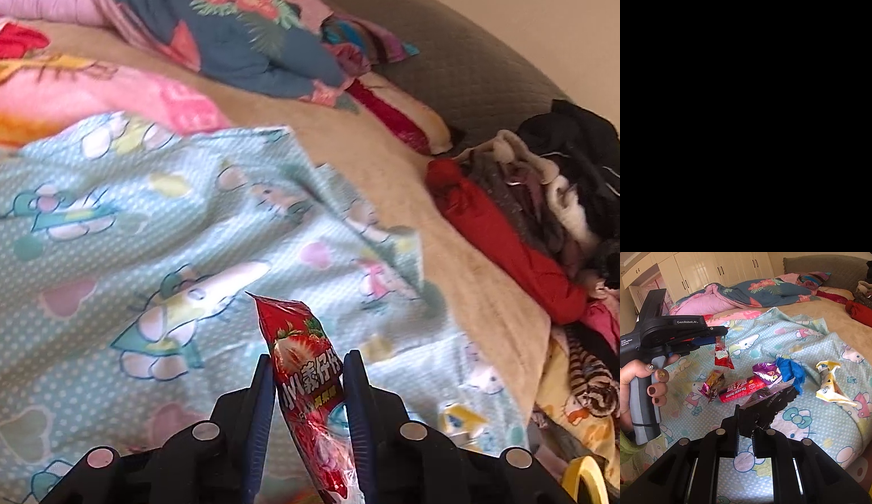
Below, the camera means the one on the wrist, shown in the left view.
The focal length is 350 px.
Prompt: Any idea how far the red strawberry-print wrapper located at (311, 376) is from the surface at (235, 435) (millimeters)? Number only.
Response: 44

Prompt: Give me the depth of the surface at (549, 190). Give it in millimeters. Number only.
Response: 767

Prompt: Along the optical axis, what's the offset from the red strawberry-print wrapper located at (311, 376) to the surface at (415, 141) (millimeters)? Number only.
Response: 965

Prompt: i need the depth for the surface at (37, 404)
Give it in millimeters. Number only.
Response: 122

Prompt: I need to know which is nearer the camera, the surface at (235, 435) or the surface at (44, 208).
Response: surface at (235, 435)

